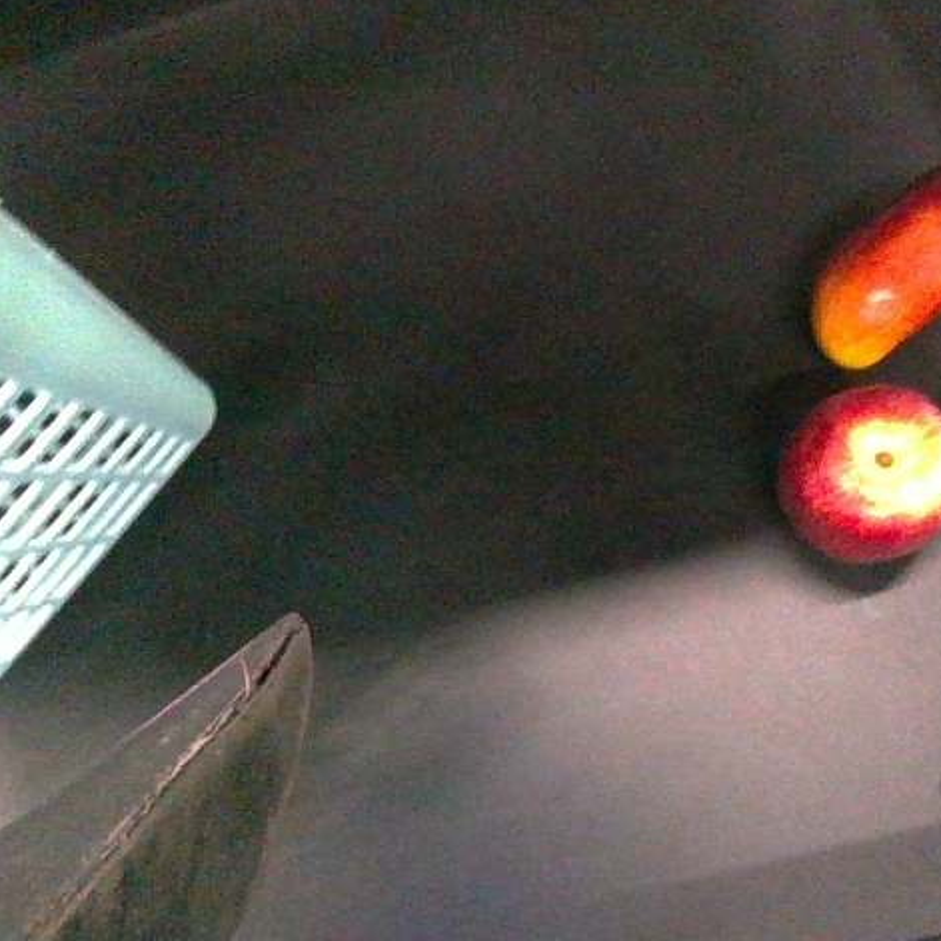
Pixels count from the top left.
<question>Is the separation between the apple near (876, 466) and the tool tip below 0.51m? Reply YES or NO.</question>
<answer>YES</answer>
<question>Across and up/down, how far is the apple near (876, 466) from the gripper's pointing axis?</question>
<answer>0.119m right and 0.095m down</answer>
